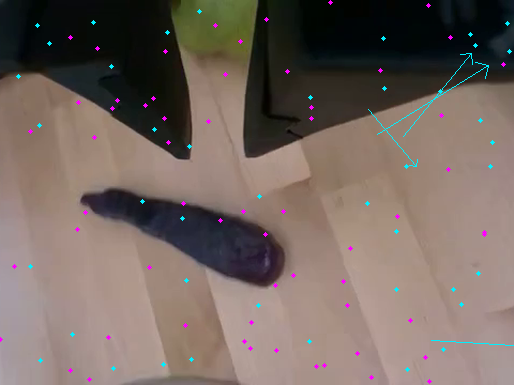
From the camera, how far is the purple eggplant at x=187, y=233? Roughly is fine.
215 mm
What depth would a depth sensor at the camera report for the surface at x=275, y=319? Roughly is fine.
227 mm
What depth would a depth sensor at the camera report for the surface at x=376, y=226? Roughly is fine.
218 mm
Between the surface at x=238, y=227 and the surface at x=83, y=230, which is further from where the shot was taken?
the surface at x=83, y=230
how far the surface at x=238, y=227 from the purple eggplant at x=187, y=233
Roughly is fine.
32 mm
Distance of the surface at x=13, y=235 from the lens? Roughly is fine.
289 mm
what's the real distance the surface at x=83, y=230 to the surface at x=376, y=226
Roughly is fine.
218 mm
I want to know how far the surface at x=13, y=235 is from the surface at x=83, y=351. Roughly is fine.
114 mm
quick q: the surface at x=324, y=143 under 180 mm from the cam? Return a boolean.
false
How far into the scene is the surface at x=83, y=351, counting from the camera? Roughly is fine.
260 mm
